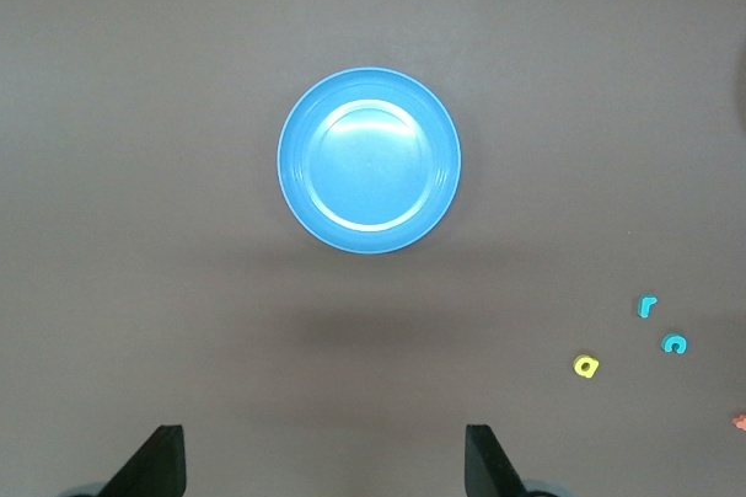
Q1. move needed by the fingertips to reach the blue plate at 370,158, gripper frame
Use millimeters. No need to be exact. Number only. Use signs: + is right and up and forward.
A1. 25, 137, 381

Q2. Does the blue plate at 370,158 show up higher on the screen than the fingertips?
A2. yes

